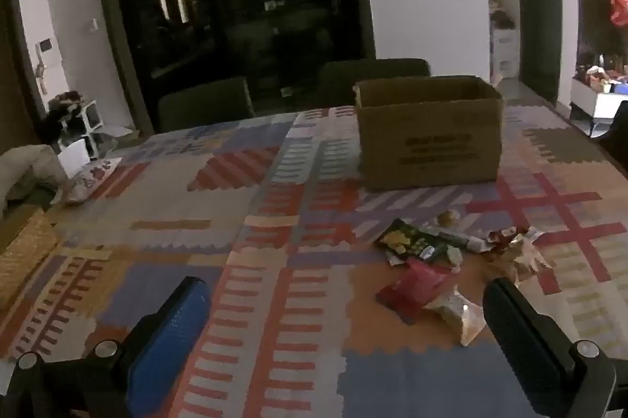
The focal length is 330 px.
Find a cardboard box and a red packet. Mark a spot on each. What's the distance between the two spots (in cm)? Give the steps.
Cardboard box: pixel (426, 132), depth ≈ 48.5 cm
Red packet: pixel (417, 287), depth ≈ 34.8 cm
Difference across the image ≈ 19.7 cm
Depth difference = 48.5 − 34.8 = 13.7 cm
Distance = √(difference across the image² + depth difference²) = √(19.7² + 13.7²) = 24.0 cm
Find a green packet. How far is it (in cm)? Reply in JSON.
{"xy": [402, 239], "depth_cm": 42.2}
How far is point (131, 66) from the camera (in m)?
1.667
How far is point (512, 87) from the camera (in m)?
3.170
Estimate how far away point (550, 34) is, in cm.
251.1
